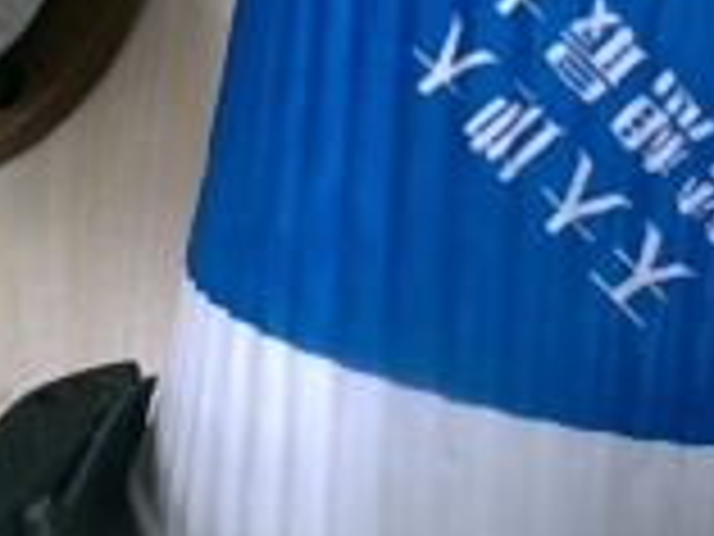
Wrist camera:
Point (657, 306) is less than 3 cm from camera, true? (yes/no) no
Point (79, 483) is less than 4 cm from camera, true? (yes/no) no
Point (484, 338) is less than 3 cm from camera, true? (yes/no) no
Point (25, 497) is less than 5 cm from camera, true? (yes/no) no
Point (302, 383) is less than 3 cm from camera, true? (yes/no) no
